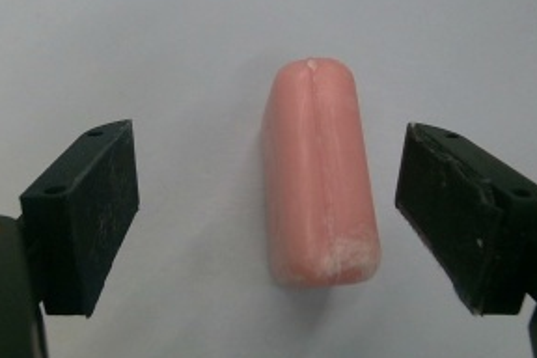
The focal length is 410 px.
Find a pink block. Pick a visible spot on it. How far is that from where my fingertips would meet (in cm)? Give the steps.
Where the fingertips would meet: pixel (260, 141), depth ≈ 10.8 cm
Pink block: pixel (319, 187), depth ≈ 12.7 cm
Forward = object depth - fingertip depth = 12.7 - 10.8 = 1.9 cm
Right of the fingertips ≈ 2.0 cm
Down from the fingertips ≈ 1.4 cm
Total distance = √(forward² + right² + down²) = √(1.9² + 2.0² + 1.4²) = 3.1 cm
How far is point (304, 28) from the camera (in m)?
0.21
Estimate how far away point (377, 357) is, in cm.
16.1
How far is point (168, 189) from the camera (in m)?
0.18
